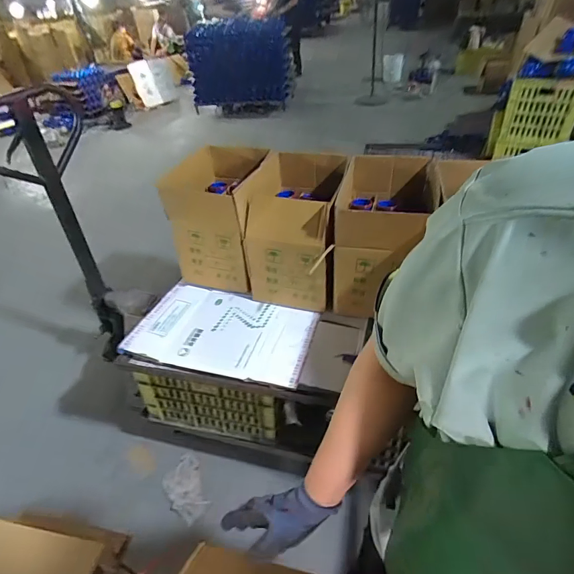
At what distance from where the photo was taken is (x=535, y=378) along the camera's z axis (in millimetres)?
197

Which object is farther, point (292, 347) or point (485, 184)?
point (292, 347)

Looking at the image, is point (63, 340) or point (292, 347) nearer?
point (292, 347)

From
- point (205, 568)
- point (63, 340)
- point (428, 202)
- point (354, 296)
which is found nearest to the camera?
point (205, 568)

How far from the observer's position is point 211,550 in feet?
1.757

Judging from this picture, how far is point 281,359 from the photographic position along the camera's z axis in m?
1.178

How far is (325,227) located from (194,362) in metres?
0.573

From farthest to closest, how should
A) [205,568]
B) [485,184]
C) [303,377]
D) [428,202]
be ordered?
[428,202] → [303,377] → [205,568] → [485,184]

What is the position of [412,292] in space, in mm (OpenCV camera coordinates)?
(93, 4, 285)

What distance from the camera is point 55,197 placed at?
1295 mm

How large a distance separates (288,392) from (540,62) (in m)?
1.758

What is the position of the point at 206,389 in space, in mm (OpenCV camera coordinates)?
(-260, 331, 1234)

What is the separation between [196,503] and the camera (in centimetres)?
134.0

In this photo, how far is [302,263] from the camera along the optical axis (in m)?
1.229

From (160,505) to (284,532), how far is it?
1.072m

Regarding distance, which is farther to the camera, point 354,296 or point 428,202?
point 428,202

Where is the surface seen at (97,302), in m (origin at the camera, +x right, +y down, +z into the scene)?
(-0.788, 0.063, 1.607)

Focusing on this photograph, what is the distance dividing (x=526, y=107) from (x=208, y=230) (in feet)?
5.243

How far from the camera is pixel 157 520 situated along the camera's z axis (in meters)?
1.269

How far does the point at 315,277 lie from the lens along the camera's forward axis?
4.109ft

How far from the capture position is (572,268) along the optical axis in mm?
177

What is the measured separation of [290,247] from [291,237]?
0.031m

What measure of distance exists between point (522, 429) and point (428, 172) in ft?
4.141
